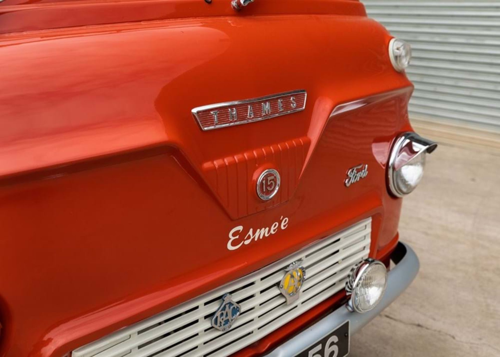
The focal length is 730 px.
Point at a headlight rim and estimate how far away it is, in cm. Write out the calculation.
Pixel: (395, 155)
Edge pixels: (388, 190), (418, 134)
Size in pixels = √((418 - 388)² + (190 - 134)²) = 64 px
Physical size ≈ 18.9 cm
Depth = focal length × physical size / size in pixels = 730 × 18.9 / 64 = 215.6 cm
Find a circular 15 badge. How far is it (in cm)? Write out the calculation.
Pixel: (268, 184)
Edge pixels: (263, 200), (273, 168)
Size in pixels = √((273 - 263)² + (200 - 168)²) = 34 px
Physical size ≈ 8.1 cm
Depth = focal length × physical size / size in pixels = 730 × 8.1 / 34 = 173.9 cm
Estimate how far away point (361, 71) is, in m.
2.030
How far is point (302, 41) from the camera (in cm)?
190.5
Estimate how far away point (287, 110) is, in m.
1.814
